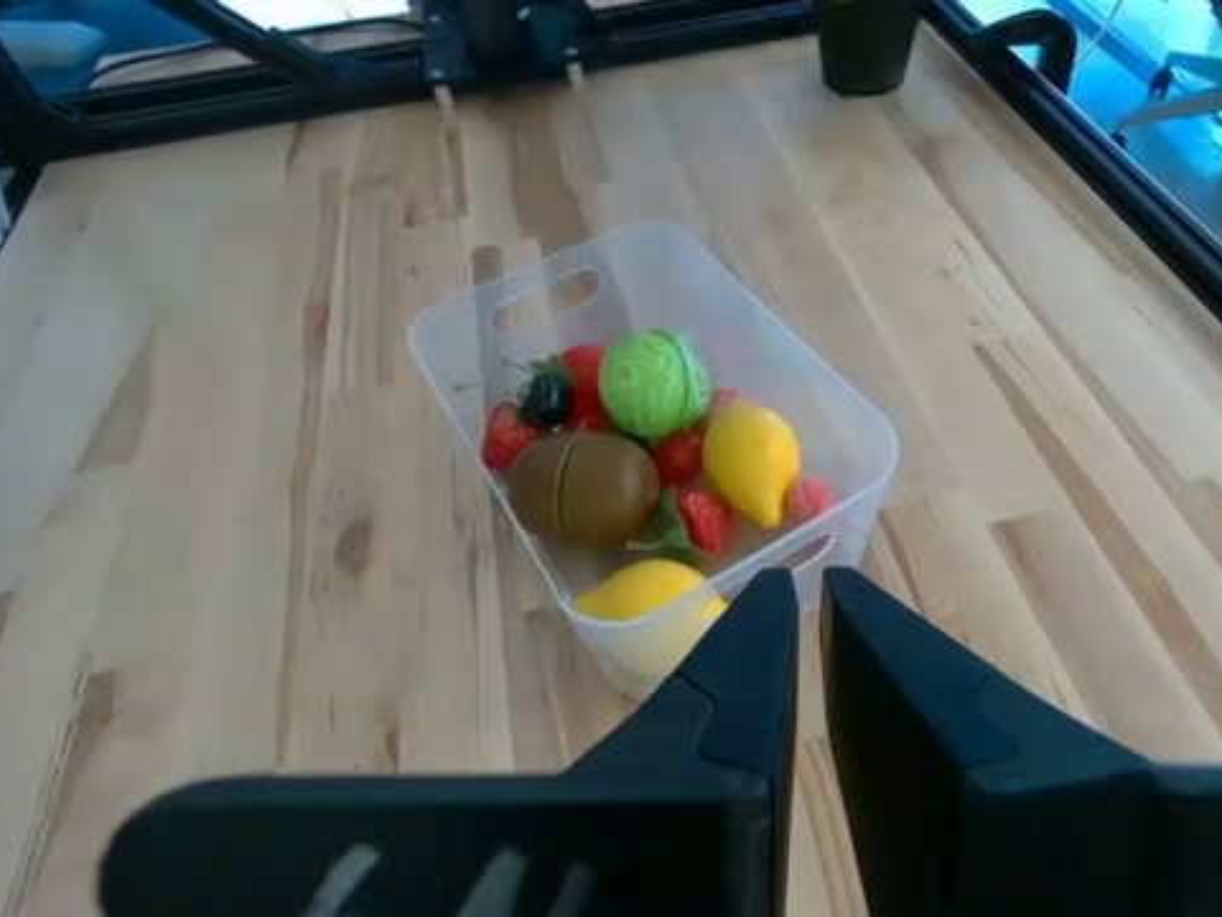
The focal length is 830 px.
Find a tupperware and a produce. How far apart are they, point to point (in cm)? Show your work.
Tupperware: at (520, 286), depth ≈ 38.6 cm
Produce: at (632, 459), depth ≈ 35.9 cm
Gap in the image plane ≈ 9.8 cm
Depth gap = 38.6 - 35.9 = 2.7 cm
Straight-line distance = sqrt(gap in the image plane^2 + depth gap^2) = sqrt(9.8^2 + 2.7^2) = 10.2 cm
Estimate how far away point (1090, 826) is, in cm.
4.1
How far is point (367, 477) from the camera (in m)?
0.420
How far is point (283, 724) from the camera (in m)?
0.338
